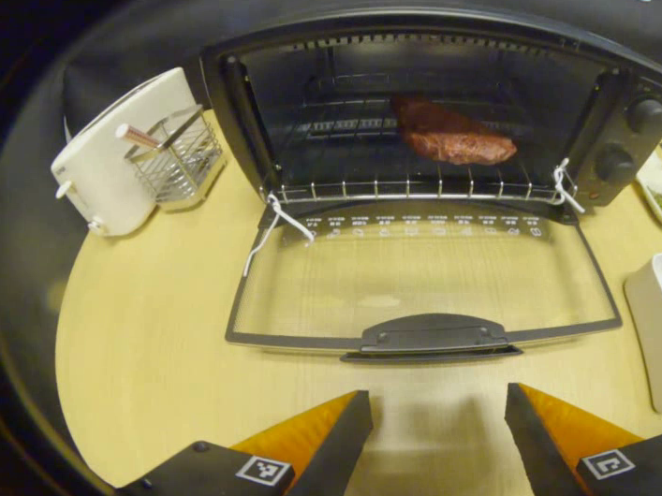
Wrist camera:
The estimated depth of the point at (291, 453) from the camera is 0.085 metres.
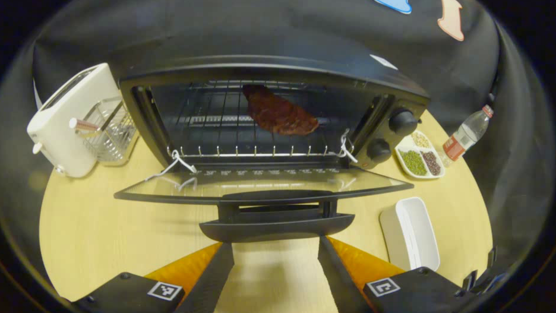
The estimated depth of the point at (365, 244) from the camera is 0.219 metres.
